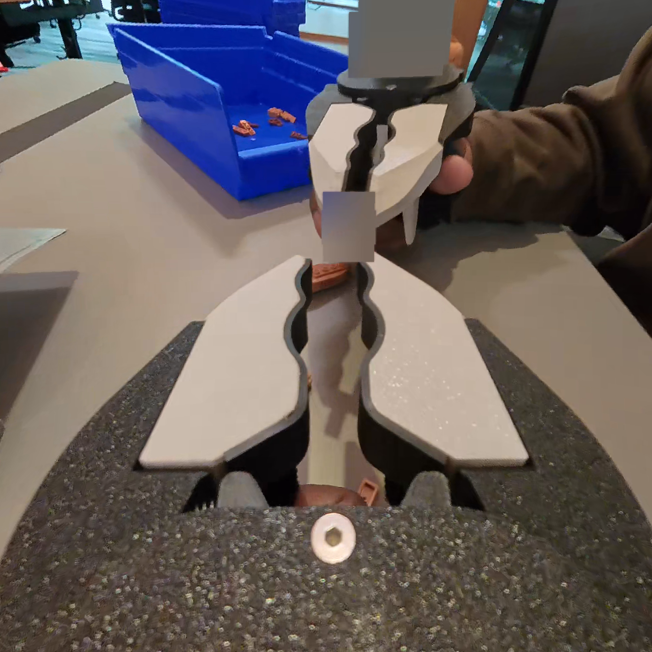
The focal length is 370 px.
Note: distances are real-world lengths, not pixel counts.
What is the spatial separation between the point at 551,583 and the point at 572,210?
1.288 feet

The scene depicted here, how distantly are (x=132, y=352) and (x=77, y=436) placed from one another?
6.40 inches

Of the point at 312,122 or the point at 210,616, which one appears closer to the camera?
the point at 210,616

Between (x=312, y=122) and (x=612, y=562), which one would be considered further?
(x=312, y=122)

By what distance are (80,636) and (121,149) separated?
47.4cm

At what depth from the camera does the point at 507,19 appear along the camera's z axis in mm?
1333

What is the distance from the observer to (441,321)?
9.4cm

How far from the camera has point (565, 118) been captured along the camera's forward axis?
0.306 m

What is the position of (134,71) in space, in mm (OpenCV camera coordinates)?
(-216, -291, 396)

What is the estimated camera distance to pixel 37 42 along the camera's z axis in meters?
3.633

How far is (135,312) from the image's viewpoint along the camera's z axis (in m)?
0.241

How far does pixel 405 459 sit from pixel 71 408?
0.615ft

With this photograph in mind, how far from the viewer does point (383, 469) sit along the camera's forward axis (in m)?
0.079

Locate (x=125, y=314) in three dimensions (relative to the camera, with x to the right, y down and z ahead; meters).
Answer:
(-0.127, -0.010, 0.239)

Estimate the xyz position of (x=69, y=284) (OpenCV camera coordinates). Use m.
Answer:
(-0.172, -0.031, 0.253)

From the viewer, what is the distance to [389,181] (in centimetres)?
15.1

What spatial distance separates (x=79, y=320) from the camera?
23.2cm

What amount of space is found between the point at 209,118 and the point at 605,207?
37.3 centimetres

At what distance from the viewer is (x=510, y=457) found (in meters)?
0.066

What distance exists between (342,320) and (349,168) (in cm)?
11.6

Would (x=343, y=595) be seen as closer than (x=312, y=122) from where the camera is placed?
Yes
